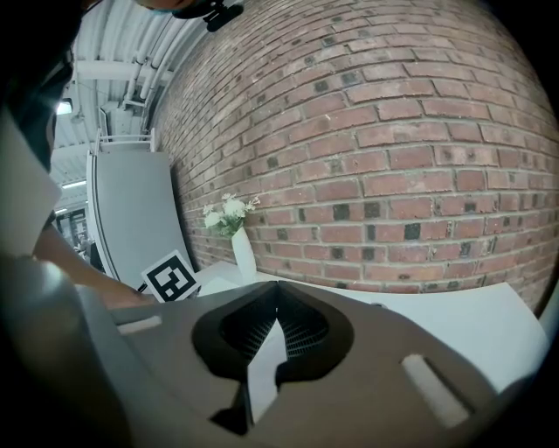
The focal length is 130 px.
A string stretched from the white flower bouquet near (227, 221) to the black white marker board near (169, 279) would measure 29.2 centimetres.
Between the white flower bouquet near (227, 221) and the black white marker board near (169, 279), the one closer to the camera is the black white marker board.
